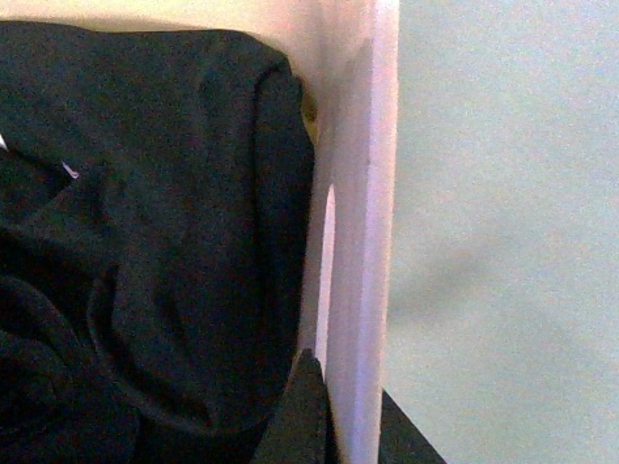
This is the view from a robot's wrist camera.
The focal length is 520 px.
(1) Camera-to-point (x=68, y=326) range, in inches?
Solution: Roughly 8.3 inches.
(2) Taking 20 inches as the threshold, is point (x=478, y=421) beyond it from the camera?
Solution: Nope.
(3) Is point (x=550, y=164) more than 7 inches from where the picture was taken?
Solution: Yep.
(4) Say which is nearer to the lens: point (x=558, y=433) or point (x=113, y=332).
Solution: Point (x=113, y=332).
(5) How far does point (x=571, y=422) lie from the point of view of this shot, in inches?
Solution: Roughly 12.0 inches.
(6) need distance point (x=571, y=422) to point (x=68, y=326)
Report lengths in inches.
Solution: Roughly 10.9 inches.
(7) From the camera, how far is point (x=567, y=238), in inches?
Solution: Roughly 12.3 inches.
